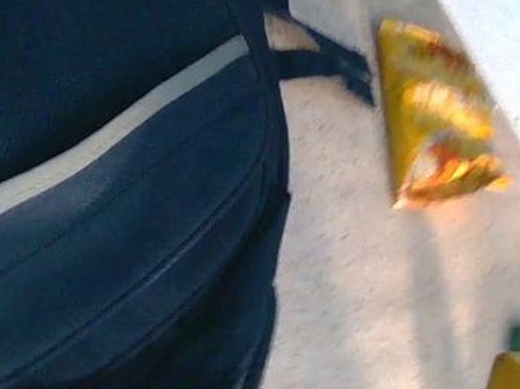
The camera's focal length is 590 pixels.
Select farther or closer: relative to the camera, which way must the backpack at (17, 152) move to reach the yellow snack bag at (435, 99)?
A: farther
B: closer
A
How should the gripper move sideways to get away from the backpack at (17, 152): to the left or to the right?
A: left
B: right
B
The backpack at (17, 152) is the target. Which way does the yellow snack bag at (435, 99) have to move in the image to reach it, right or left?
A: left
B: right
A
